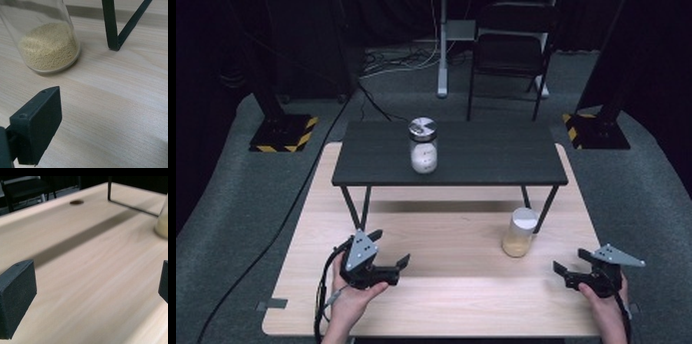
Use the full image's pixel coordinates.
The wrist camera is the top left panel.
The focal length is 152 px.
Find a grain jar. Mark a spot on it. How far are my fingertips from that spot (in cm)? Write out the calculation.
Where the fingertips would meet: pixel (118, 95), depth ≈ 11.2 cm
Grain jar: pixel (45, 42), depth ≈ 10.8 cm
Forward = object depth − fingertip depth = 10.8 − 11.2 = -0.4 cm
Right of the fingertips ≈ -5.2 cm
Down from the fingertips ≈ -3.8 cm
Total distance = √(forward² + right² + down²) = √((-0.4)² + (-5.2)² + (-3.8)²) = 6.5 cm
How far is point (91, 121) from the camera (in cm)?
9.6
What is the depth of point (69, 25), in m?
0.117
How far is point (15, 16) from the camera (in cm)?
9.3
